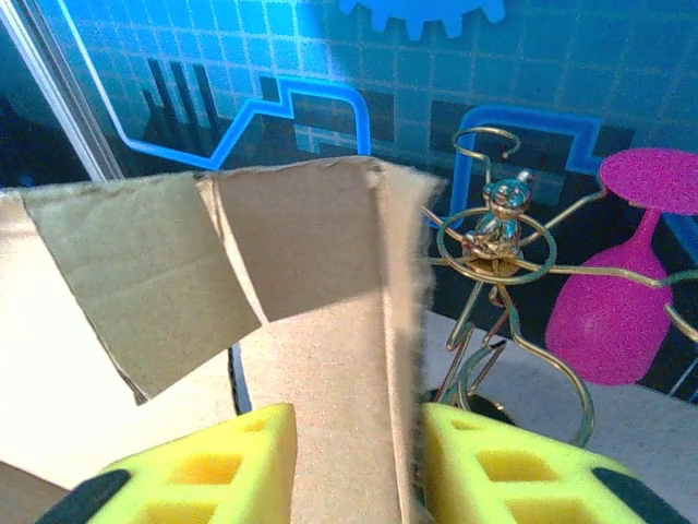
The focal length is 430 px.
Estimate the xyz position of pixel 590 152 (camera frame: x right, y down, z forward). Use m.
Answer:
(0.208, -0.099, 0.367)

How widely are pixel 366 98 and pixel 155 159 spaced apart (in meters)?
0.440

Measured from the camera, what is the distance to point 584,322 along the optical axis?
321 mm

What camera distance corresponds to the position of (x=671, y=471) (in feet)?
1.365

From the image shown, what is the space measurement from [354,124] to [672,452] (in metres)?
0.474

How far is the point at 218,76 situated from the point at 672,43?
0.463 metres

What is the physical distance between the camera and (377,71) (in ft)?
1.381

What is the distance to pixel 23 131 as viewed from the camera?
678 mm

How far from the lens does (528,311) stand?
510 mm

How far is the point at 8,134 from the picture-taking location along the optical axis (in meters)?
0.661

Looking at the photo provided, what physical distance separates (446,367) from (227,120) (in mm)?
429

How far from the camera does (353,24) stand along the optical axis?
0.404 metres

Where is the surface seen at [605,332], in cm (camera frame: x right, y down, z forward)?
(18.9, 4.9, 31.4)

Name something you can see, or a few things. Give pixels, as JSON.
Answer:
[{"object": "paper box", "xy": [305, 251]}]

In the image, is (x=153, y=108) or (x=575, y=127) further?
(x=153, y=108)

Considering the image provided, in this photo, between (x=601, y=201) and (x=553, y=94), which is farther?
(x=601, y=201)

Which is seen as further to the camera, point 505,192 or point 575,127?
point 575,127

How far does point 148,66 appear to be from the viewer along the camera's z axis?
58.3 centimetres
